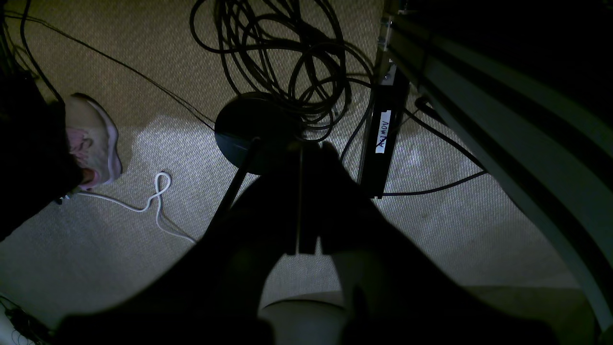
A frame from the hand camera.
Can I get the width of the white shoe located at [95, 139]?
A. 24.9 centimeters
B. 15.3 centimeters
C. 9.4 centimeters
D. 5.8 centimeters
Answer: B
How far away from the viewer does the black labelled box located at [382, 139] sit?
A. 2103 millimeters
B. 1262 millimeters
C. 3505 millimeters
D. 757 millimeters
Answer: D
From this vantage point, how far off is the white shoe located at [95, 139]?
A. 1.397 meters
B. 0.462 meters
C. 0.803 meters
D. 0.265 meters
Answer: C
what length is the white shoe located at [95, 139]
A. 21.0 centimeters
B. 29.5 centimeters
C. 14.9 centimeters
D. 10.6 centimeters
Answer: B
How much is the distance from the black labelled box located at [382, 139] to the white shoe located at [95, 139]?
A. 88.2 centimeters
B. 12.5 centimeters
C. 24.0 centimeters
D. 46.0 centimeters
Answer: A
